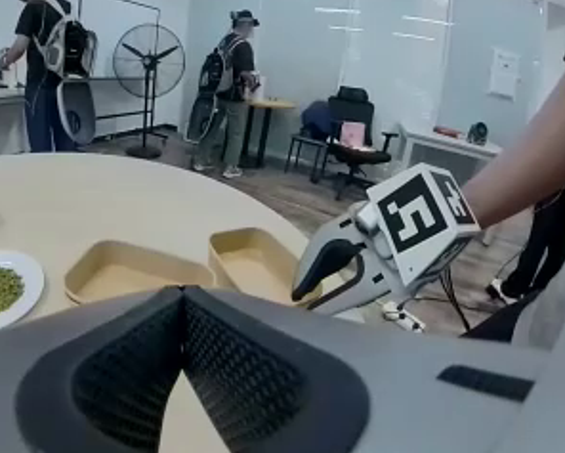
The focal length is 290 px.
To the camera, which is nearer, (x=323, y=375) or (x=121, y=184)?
(x=323, y=375)

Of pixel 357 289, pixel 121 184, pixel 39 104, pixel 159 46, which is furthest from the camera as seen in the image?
pixel 159 46

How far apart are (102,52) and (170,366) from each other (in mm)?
3339

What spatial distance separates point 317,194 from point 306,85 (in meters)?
1.39

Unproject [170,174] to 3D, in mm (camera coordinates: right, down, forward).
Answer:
(-287, -128, 712)

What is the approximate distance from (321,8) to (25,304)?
12.294 ft

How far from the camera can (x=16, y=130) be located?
173.2cm

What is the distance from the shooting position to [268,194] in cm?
268.5

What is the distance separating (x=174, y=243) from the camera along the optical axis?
18.80 inches

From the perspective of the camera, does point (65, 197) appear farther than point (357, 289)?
Yes

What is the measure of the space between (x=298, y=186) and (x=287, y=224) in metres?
2.42

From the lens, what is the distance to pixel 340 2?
9.157ft

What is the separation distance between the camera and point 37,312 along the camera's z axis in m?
0.27

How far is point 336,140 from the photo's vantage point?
3.05m

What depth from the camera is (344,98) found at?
3068 mm

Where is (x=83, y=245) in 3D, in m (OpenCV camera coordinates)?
(-0.308, 0.047, 0.395)

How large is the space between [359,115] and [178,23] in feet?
9.25

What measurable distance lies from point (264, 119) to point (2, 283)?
10.209 feet

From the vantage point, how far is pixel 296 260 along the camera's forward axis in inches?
18.23

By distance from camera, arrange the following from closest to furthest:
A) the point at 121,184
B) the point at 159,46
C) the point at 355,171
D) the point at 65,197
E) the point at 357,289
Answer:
the point at 357,289 → the point at 65,197 → the point at 121,184 → the point at 159,46 → the point at 355,171

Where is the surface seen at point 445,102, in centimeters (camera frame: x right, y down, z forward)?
(186.9, -122.2, 303.4)

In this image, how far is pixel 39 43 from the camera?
1108 mm

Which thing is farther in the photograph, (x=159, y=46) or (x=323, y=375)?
(x=159, y=46)
